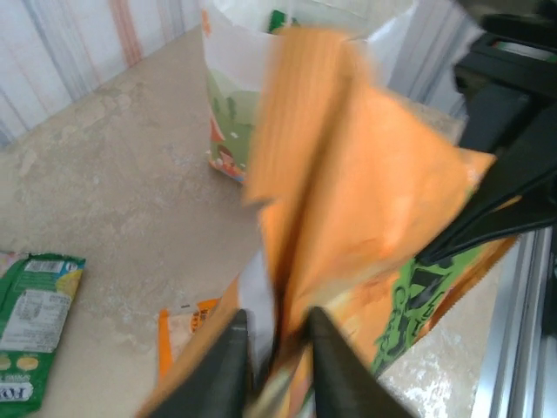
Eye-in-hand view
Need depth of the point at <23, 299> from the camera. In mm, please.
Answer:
Approx. 352 millimeters.
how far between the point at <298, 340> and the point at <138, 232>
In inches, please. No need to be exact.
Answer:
Approx. 16 inches.
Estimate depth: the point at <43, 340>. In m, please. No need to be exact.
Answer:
Approx. 0.34 meters.
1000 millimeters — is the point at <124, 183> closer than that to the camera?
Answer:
Yes.
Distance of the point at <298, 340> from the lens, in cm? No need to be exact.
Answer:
Approx. 9 centimeters.
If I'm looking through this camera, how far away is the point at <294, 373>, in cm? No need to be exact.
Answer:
Approx. 10 centimeters.
